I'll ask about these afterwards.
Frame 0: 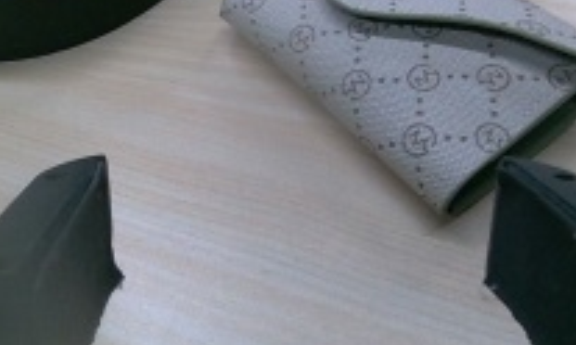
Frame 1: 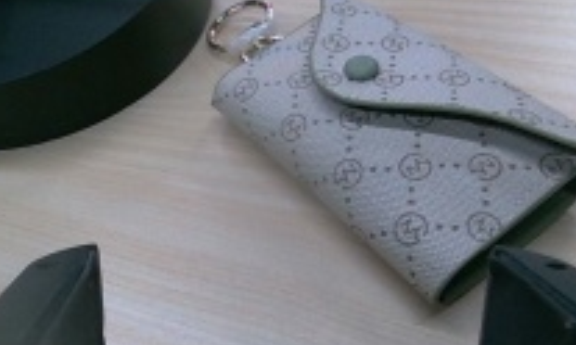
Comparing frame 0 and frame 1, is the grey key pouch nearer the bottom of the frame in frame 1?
yes

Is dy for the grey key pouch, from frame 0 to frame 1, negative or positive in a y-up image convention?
negative

